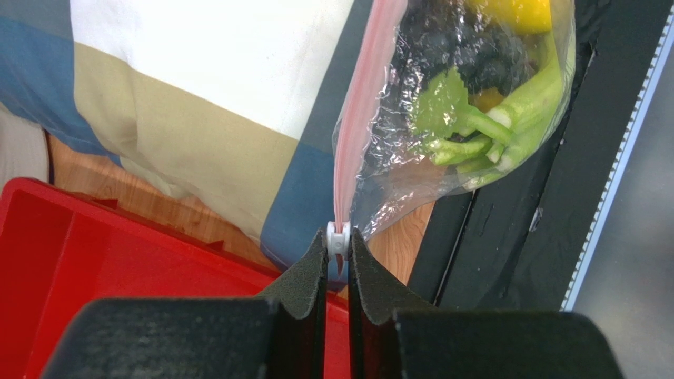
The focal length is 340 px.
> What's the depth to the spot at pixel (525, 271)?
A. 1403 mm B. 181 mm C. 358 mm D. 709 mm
C
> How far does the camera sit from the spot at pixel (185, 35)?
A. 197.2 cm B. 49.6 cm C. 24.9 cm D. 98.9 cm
C
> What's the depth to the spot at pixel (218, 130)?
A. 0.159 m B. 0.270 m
B
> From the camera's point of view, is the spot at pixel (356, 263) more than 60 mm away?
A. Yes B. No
A
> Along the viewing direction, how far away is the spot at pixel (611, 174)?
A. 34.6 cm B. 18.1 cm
A
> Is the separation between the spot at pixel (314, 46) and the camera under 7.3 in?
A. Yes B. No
B
